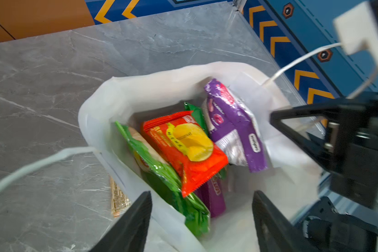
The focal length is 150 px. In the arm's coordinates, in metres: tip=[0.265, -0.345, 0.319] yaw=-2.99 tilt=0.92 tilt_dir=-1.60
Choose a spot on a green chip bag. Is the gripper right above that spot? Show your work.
Green chip bag: pixel (164, 175)
Going straight down, the gripper lands at: (182, 195)
Gap right in the picture ≈ -0.023 m
Gap up in the picture ≈ 0.020 m
Picture right, in the arm's axes = (cos(yaw), sin(yaw)) = (cos(-2.99), sin(-2.99)) = (-0.989, -0.151)
Picture up, in the arm's axes = (-sin(yaw), cos(yaw)) = (0.151, -0.989)
Move = gap right * picture right + gap up * picture up = -0.023 * (-0.989, -0.151) + 0.020 * (0.151, -0.989) = (0.026, -0.016) m
Goal = tip + move = (0.265, -0.345) + (0.026, -0.016) = (0.291, -0.361) m
Length of the move = sqrt(0.026^2 + (-0.016)^2) = 0.031 m
Lined up (within 0.02 m)? 0.031 >= 0.02, so no
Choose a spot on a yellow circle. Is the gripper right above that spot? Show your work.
Yellow circle: pixel (186, 144)
Going straight down, the gripper lands at: (182, 195)
Gap right in the picture ≈ 0.003 m
Gap up in the picture ≈ 0.057 m
Picture right, in the arm's axes = (cos(yaw), sin(yaw)) = (cos(-2.99), sin(-2.99)) = (-0.989, -0.151)
Picture up, in the arm's axes = (-sin(yaw), cos(yaw)) = (0.151, -0.989)
Move = gap right * picture right + gap up * picture up = 0.003 * (-0.989, -0.151) + 0.057 * (0.151, -0.989) = (0.006, -0.057) m
Goal = tip + move = (0.265, -0.345) + (0.006, -0.057) = (0.271, -0.402) m
Length of the move = sqrt(0.006^2 + (-0.057)^2) = 0.057 m
Lined up (within 0.02 m)? 0.057 >= 0.02, so no
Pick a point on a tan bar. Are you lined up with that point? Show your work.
Tan bar: pixel (118, 199)
Going straight down, the gripper lands at: (182, 195)
Gap right in the picture ≈ -0.112 m
Gap up in the picture ≈ -0.011 m
Picture right, in the arm's axes = (cos(yaw), sin(yaw)) = (cos(-2.99), sin(-2.99)) = (-0.989, -0.151)
Picture up, in the arm's axes = (-sin(yaw), cos(yaw)) = (0.151, -0.989)
Move = gap right * picture right + gap up * picture up = -0.112 * (-0.989, -0.151) + (-0.011) * (0.151, -0.989) = (0.109, 0.028) m
Goal = tip + move = (0.265, -0.345) + (0.109, 0.028) = (0.374, -0.317) m
Length of the move = sqrt(0.109^2 + 0.028^2) = 0.113 m
Lined up (within 0.02 m)? 0.113 >= 0.02, so no
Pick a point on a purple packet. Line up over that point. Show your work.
Purple packet: pixel (233, 122)
Going straight down, the gripper lands at: (182, 195)
Gap right in the picture ≈ 0.070 m
Gap up in the picture ≈ 0.087 m
Picture right, in the arm's axes = (cos(yaw), sin(yaw)) = (cos(-2.99), sin(-2.99)) = (-0.989, -0.151)
Picture up, in the arm's axes = (-sin(yaw), cos(yaw)) = (0.151, -0.989)
Move = gap right * picture right + gap up * picture up = 0.070 * (-0.989, -0.151) + 0.087 * (0.151, -0.989) = (-0.056, -0.097) m
Goal = tip + move = (0.265, -0.345) + (-0.056, -0.097) = (0.209, -0.442) m
Length of the move = sqrt((-0.056)^2 + (-0.097)^2) = 0.112 m
Already lined up (within 0.02 m)? 0.112 >= 0.02, so no
